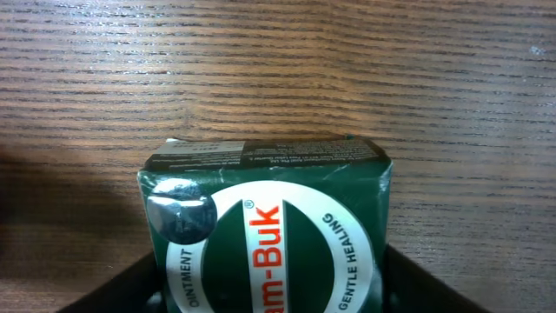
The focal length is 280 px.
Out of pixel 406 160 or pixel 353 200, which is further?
pixel 406 160

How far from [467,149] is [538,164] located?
25mm

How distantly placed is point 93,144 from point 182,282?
5.3cm

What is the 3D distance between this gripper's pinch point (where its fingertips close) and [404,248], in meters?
0.048

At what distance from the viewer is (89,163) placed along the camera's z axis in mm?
93

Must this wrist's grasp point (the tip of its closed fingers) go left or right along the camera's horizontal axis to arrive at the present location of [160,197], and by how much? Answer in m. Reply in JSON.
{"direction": "left", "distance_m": 0.028}

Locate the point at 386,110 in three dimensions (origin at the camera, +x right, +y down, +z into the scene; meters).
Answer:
(0.033, -0.014, 0.088)

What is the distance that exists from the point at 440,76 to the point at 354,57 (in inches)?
1.07

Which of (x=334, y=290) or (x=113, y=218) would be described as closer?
(x=334, y=290)

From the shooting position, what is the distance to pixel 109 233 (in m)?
0.102

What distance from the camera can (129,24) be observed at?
0.080 m

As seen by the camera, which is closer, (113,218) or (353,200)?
(353,200)

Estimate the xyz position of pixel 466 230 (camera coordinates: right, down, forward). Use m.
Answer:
(0.068, 0.027, 0.102)

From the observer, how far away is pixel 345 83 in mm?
85

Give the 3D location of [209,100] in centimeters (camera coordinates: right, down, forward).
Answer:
(-2.1, -1.7, 8.6)

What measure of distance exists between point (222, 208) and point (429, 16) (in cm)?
7.8

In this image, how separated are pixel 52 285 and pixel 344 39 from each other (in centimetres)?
13.9

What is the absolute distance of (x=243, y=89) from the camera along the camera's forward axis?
86 mm

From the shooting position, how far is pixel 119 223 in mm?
100

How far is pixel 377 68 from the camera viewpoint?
0.084 metres

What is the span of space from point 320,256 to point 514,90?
0.256 feet

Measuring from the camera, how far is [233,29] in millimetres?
80

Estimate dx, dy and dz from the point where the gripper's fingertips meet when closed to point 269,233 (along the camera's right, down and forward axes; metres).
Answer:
(-0.001, -0.014, -0.024)

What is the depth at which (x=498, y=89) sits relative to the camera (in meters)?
0.086
